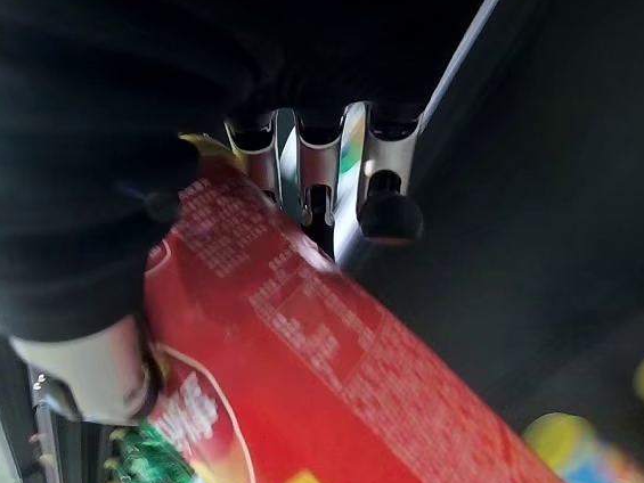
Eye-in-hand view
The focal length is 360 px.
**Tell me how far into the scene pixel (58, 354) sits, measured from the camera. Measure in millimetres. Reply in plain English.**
62 millimeters.

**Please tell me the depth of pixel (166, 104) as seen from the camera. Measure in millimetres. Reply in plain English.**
Close to 50 millimeters.

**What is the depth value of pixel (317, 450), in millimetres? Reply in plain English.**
Approximately 80 millimeters.

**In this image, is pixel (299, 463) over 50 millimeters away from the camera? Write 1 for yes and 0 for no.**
1

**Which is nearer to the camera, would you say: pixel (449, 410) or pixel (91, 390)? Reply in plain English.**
Pixel (91, 390), by the look of it.

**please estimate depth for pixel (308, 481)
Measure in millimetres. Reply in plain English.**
78 millimeters.

